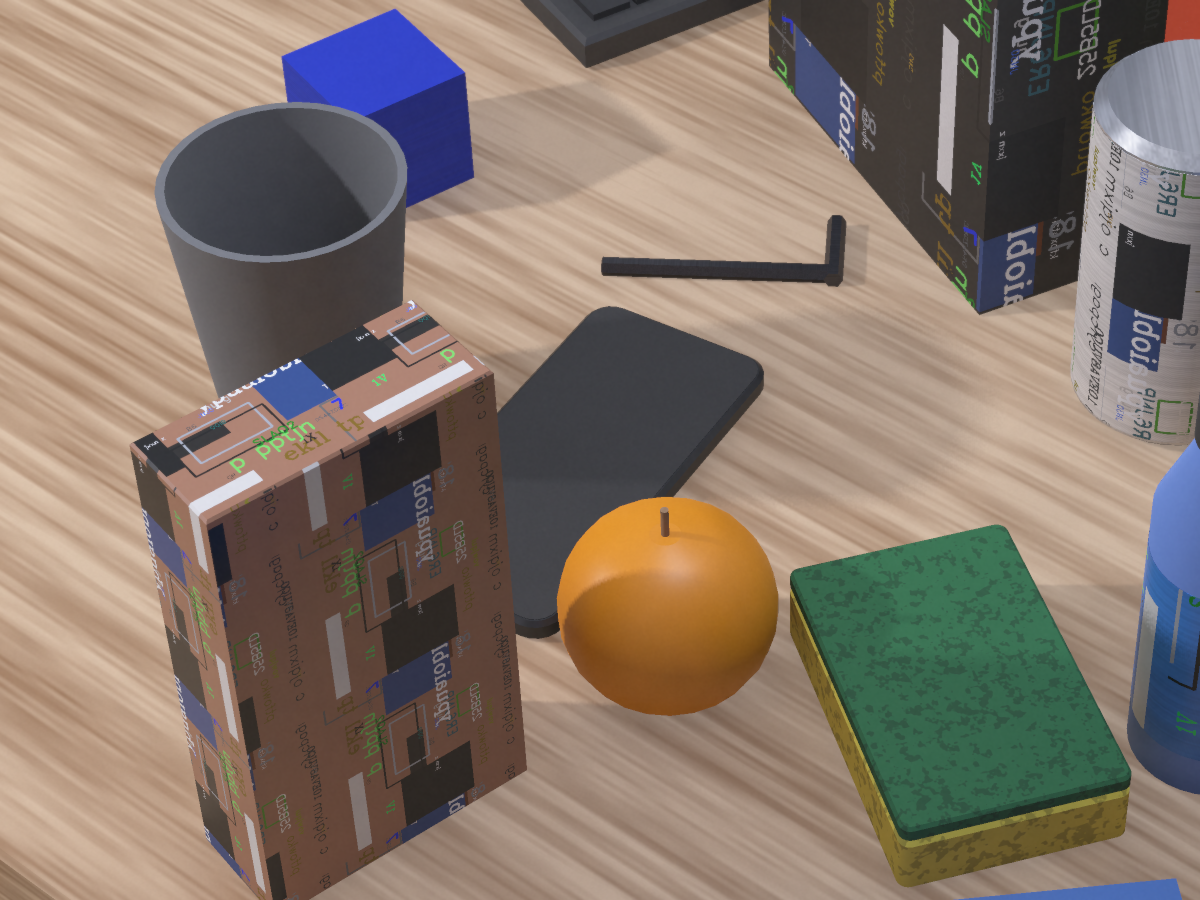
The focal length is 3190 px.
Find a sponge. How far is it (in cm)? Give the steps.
Pixel: (957, 705)
Endpoints: (841, 752), (1071, 654)
Size in pixels = √((1071 - 841)² + (752 - 654)²) = 250 px
True size ≈ 7.4 cm
Depth = focal length · true size / size in pixels = 3190 · 7.4 / 250 = 94.4 cm
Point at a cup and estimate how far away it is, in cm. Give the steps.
Pixel: (283, 208)
Endpoints: (177, 270), (405, 197)
Size in pixels = √((405 - 177)² + (270 - 197)²) = 239 px
True size ≈ 7.5 cm
Depth = focal length · true size / size in pixels = 3190 · 7.5 / 239 = 100.1 cm
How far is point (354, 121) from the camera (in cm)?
101.3
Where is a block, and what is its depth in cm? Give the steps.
Pixel: (393, 95)
Endpoints: (324, 39), (473, 175)
Size in pixels = √((473 - 324)² + (175 - 39)²) = 202 px
True size ≈ 7.3 cm
Depth = focal length · true size / size in pixels = 3190 · 7.3 / 202 = 115.3 cm
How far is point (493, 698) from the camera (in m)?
0.926
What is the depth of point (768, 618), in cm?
94.8
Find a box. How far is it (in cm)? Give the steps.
Pixel: (338, 601)
Endpoints: (167, 637), (509, 570)
Size in pixels = √((509 - 167)² + (637 - 570)²) = 349 px
True size ≈ 9.7 cm
Depth = focal length · true size / size in pixels = 3190 · 9.7 / 349 = 88.7 cm
